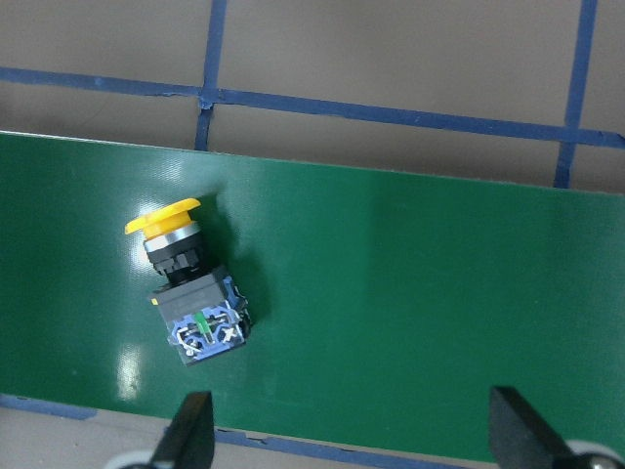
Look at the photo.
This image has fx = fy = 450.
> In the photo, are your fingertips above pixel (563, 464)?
yes
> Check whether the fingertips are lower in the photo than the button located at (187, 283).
yes
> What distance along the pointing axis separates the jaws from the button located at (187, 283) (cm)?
approx. 7.3 cm
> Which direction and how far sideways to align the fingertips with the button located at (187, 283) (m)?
0.077 m to the left
